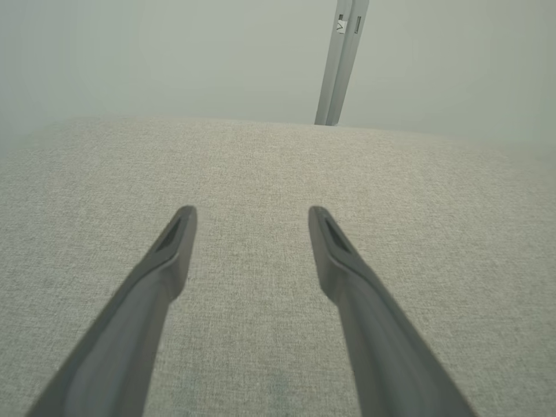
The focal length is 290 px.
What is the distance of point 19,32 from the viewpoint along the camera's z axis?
56.3cm

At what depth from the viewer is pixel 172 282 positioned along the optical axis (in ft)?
0.254

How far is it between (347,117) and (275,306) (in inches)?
27.60

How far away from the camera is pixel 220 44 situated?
634 millimetres

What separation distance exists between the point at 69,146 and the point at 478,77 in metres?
0.903

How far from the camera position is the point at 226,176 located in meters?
0.294

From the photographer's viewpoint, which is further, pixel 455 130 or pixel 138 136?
pixel 455 130

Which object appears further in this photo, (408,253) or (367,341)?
(408,253)

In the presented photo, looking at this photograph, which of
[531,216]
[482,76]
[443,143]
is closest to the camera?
[531,216]

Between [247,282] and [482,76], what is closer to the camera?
[247,282]

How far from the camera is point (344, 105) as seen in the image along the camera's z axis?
76.6 cm

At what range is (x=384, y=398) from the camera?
0.059 metres

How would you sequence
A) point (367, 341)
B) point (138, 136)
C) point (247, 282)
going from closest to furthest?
1. point (367, 341)
2. point (247, 282)
3. point (138, 136)

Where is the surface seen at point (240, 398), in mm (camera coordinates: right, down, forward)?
(-20, 104, 154)

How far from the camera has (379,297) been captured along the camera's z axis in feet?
0.236

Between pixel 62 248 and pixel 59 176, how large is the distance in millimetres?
112

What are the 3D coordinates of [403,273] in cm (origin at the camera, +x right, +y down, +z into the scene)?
(9.5, 4.9, 22.6)

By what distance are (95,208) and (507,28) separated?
916 mm

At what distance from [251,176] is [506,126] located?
2.840ft

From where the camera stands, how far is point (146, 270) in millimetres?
72

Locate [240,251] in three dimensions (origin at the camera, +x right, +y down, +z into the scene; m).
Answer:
(-0.029, 0.034, 0.222)

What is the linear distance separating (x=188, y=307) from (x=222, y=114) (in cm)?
64.5

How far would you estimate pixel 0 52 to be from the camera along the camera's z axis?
584 mm
